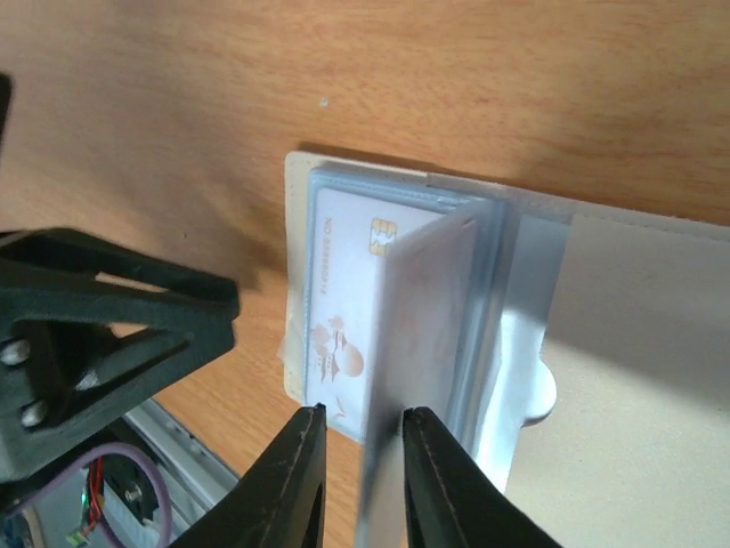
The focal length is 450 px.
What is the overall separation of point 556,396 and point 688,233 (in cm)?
5.0

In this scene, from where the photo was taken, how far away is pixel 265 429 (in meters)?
0.222

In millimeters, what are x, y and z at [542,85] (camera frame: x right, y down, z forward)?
(44, -45, 109)

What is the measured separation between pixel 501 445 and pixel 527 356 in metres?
0.031

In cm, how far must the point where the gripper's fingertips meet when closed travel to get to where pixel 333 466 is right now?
11.3

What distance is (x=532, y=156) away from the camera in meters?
0.115

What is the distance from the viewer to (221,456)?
0.843ft

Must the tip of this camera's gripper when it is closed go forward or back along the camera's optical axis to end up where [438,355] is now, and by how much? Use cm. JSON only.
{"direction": "forward", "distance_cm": 1.9}

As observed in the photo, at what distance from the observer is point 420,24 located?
125 millimetres

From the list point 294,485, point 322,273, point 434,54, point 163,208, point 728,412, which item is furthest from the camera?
point 163,208

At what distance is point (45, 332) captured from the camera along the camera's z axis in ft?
0.462

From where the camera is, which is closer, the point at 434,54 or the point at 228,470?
the point at 434,54

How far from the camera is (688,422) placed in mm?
100

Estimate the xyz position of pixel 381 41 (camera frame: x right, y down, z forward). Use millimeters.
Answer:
(6, -68, 133)

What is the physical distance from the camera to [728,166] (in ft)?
0.299

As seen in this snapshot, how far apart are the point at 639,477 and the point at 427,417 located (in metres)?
0.066

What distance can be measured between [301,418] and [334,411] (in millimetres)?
86

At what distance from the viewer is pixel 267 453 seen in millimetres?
71

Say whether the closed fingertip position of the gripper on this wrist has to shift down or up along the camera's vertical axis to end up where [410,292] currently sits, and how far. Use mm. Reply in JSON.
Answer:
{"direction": "up", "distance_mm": 29}

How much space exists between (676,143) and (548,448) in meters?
0.082

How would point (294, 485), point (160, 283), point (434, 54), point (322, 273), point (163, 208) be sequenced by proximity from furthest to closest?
point (163, 208), point (160, 283), point (322, 273), point (434, 54), point (294, 485)

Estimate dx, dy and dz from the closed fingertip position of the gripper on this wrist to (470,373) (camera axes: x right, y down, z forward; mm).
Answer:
(32, -3, 38)

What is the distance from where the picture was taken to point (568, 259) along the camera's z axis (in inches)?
4.37

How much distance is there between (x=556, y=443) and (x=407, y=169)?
88mm

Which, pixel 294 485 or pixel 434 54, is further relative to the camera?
pixel 434 54

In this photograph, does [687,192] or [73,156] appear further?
[73,156]

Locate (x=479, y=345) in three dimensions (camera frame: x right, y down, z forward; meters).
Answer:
(0.034, 0.022, 0.130)
